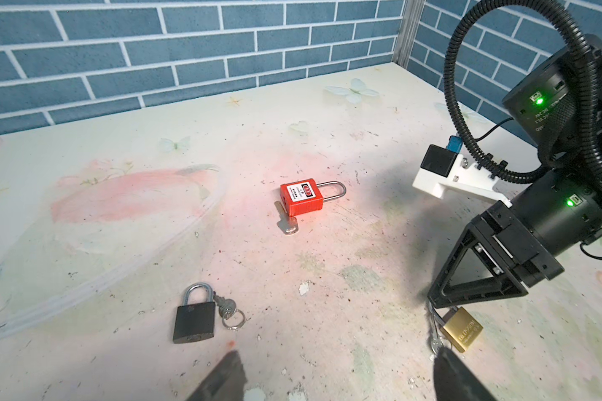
The small brass padlock at (460, 327) should sit in the middle of the final image. Trimming is not allowed, only adding canvas: which side, left or right? Right.
Switching this landscape shot to portrait by rotating it 90 degrees to the left, is the black padlock at (193, 329) above or below the small brass padlock at (460, 327)? Below.
If the red padlock at (300, 194) stays put and the black padlock at (193, 329) is nudged sideways toward it, is the black padlock at (193, 329) nudged left or right? Right.
